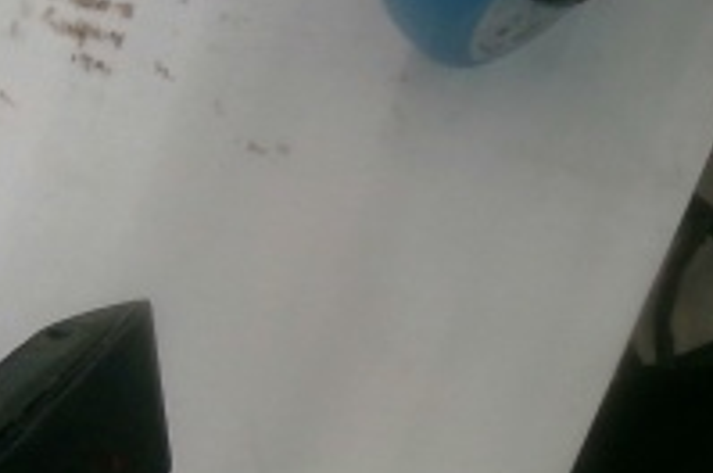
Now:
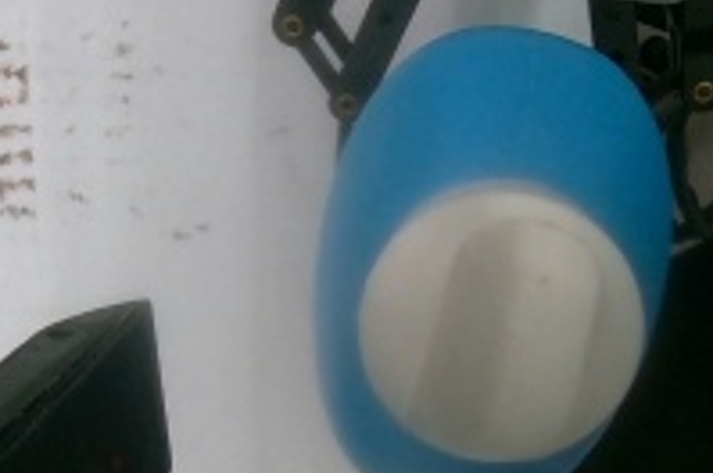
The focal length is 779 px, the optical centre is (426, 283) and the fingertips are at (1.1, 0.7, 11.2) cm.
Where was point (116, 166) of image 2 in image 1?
[216, 53]
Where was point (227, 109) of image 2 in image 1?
[355, 38]
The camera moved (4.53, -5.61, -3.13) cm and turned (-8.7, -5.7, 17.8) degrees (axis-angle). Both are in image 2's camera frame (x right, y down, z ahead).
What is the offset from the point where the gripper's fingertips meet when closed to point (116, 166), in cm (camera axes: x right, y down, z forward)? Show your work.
Match in image 1: (216, 53)
Lens distortion: small
With the camera's turn undone = (216, 53) rotated by (8.7, 5.7, -17.8) degrees = (208, -5)
Shift in y = -5 - 166 = -171 px
Pixels from centre = -5 - 283 = -288 px
Depth = (focal length * move down - pixels from centre * move ahead) / shift = (779 * (-5.61) - (-288) * (-3.13)) / (-171) = (-4370.19 - 901.44) / (-171) = -5271.63 / (-171) = 30.8 cm
Right of the camera = (x - centre x) * depth / focal length = (116 - 426) * 30.8 / 779 = -12.3 cm
Down from the camera = (y - centre y) * depth / focal length = (166 - 283) * 30.8 / 779 = -4.6 cm
Offset = (right, down, depth) - fingertips = (-12.3, -4.6, 30.8) - (1.1, 0.7, 11.2) = (-13.4, -5.3, 19.6) cm
Between the fingers? no
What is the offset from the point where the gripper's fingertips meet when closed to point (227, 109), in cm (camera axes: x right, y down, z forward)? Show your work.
Match in image 1: (355, 38)
Lens distortion: small
With the camera's turn undone = (355, 38) rotated by (8.7, 5.7, -17.8) degrees = (336, -71)
Shift in y = -71 - 109 = -180 px
Pixels from centre = -71 - 283 = -354 px
Depth = (focal length * move down - pixels from centre * move ahead) / shift = (779 * (-5.61) - (-354) * (-3.13)) / (-180) = (-4370.19 - 1108.02) / (-180) = -5478.21 / (-180) = 30.4 cm
Right of the camera = (x - centre x) * depth / focal length = (227 - 426) * 30.4 / 779 = -7.8 cm
Down from the camera = (y - centre y) * depth / focal length = (109 - 283) * 30.4 / 779 = -6.8 cm
Offset = (right, down, depth) - fingertips = (-7.8, -6.8, 30.4) - (1.1, 0.7, 11.2) = (-8.9, -7.5, 19.2) cm
Between the fingers? no
